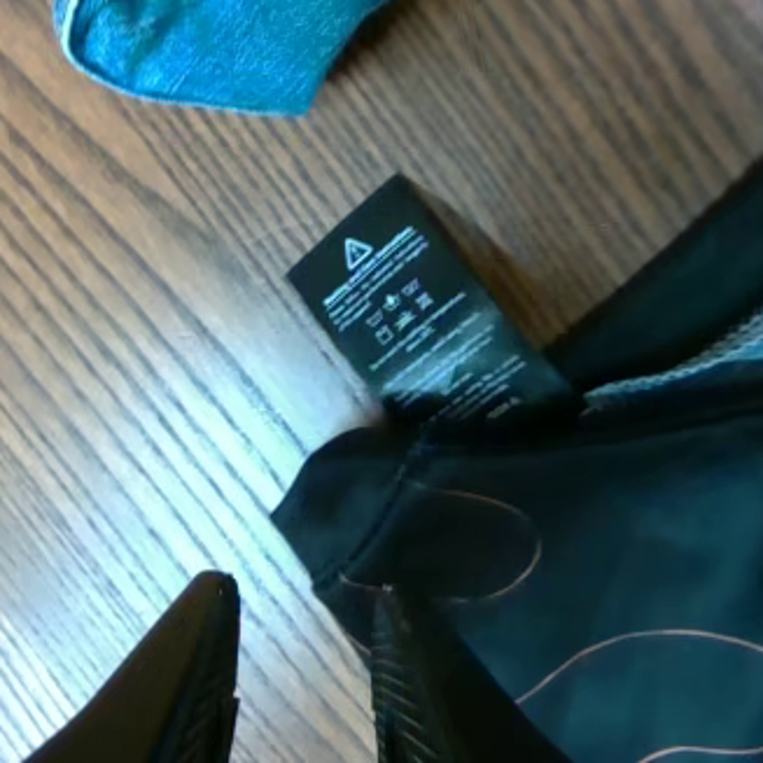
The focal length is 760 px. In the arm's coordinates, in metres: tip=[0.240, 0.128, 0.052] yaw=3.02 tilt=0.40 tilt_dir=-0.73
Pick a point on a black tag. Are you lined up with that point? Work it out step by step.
Black tag: pixel (409, 316)
Where the gripper would land: (380, 492)
Error right in the picture ≈ 0.001 m
Error up in the picture ≈ 0.028 m
Picture right, in the arm's axes = (cos(yaw), sin(yaw)) = (cos(3.02), sin(3.02)) = (-0.993, 0.121)
Picture up, in the arm's axes = (-sin(yaw), cos(yaw)) = (-0.121, -0.993)
Move = error right · picture right + error up · picture up = 0.001 · (-0.993, 0.121) + 0.028 · (-0.121, -0.993) = (-0.004, -0.028) m
Target = tip + move = (0.240, 0.128) + (-0.004, -0.028) = (0.236, 0.100) m
Length of the move = √((-0.004)² + (-0.028)²) = 0.028 m
Lined up (within 0.02 m)? 0.028 ≥ 0.02, so no
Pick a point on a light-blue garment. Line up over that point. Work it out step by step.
Light-blue garment: pixel (211, 12)
Where the gripper would land: (380, 492)
Error right in the picture ≈ -0.028 m
Error up in the picture ≈ 0.078 m
Picture right, in the arm's axes = (cos(yaw), sin(yaw)) = (cos(3.02), sin(3.02)) = (-0.993, 0.121)
Picture up, in the arm's axes = (-sin(yaw), cos(yaw)) = (-0.121, -0.993)
Move = error right · picture right + error up · picture up = -0.028 · (-0.993, 0.121) + 0.078 · (-0.121, -0.993) = (0.018, -0.081) m
Target = tip + move = (0.240, 0.128) + (0.018, -0.081) = (0.258, 0.047) m
Length of the move = √(0.018² + (-0.081)²) = 0.083 m
Lined up to begin with (within 0.02 m)? 0.083 ≥ 0.02, so no
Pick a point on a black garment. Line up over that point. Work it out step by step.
Black garment: pixel (731, 561)
Where the gripper would land: (380, 492)
Error right in the picture ≈ 0.058 m
Error up in the picture ≈ -0.009 m
Picture right, in the arm's axes = (cos(yaw), sin(yaw)) = (cos(3.02), sin(3.02)) = (-0.993, 0.121)
Picture up, in the arm's axes = (-sin(yaw), cos(yaw)) = (-0.121, -0.993)
Move = error right · picture right + error up · picture up = 0.058 · (-0.993, 0.121) + (-0.009) · (-0.121, -0.993) = (-0.057, 0.016) m
Target = tip + move = (0.240, 0.128) + (-0.057, 0.016) = (0.183, 0.144) m
Length of the move = √((-0.057)² + 0.016²) = 0.059 m
Lined up to begin with (within 0.02 m)? 0.059 ≥ 0.02, so no
